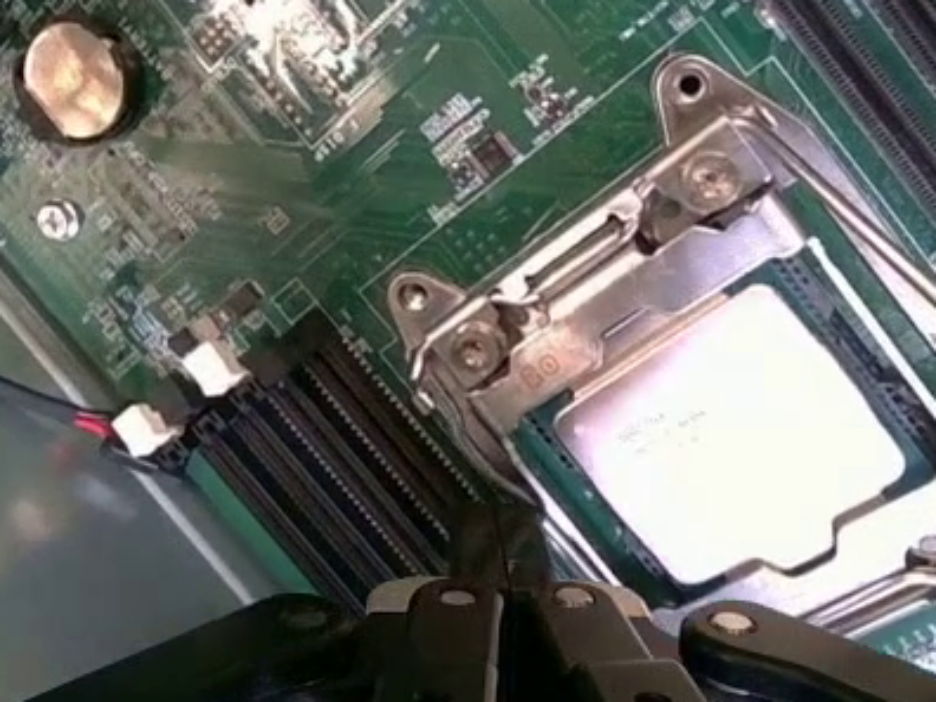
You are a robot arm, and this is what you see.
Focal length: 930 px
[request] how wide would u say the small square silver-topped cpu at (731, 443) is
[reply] ~0.042 m
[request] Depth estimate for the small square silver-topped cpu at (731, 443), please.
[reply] ~0.147 m
